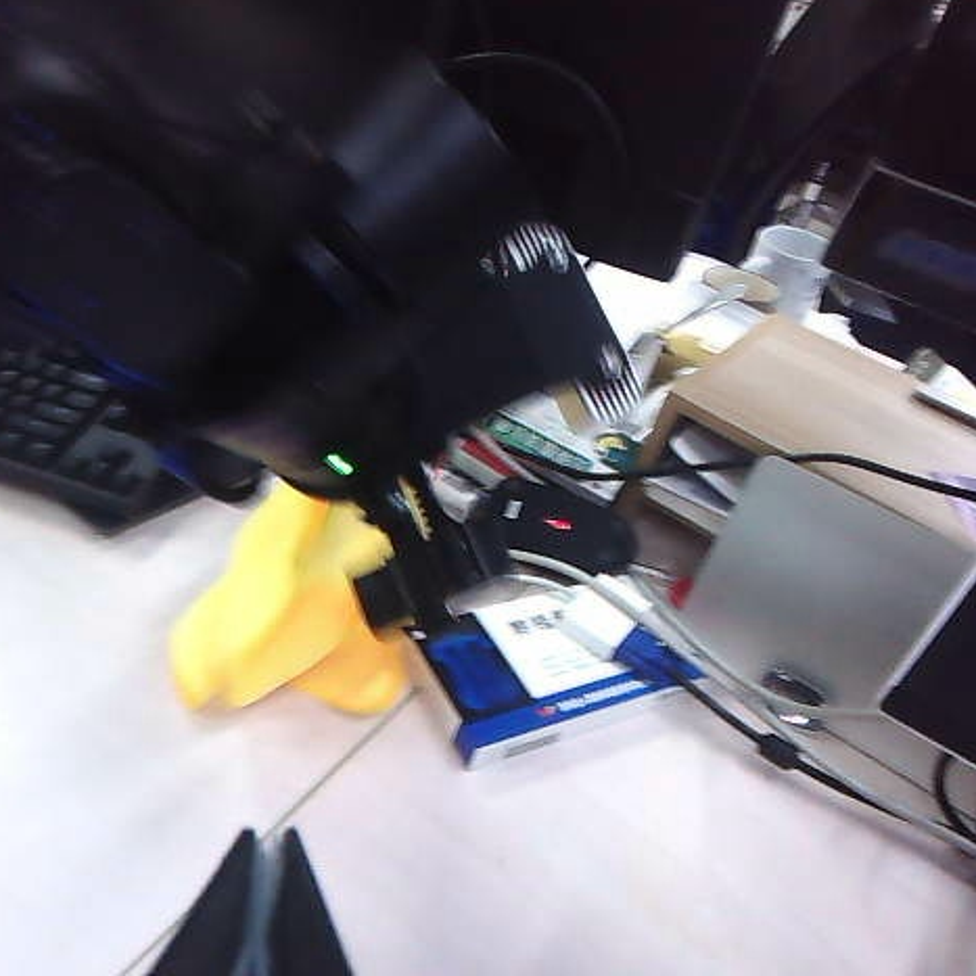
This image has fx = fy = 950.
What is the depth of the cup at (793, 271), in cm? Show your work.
Actual size ~ 8.2 cm
Opposite edges: (751, 254), (824, 284)
Apparent size = sqrt((824 - 751)**2 + (284 - 254)**2) = 79 px
Distance = focal length * actual size / apparent size = 950 * 8.2 / 79 = 98.6 cm
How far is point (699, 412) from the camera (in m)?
0.665
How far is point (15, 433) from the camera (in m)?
0.677
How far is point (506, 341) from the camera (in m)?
0.313
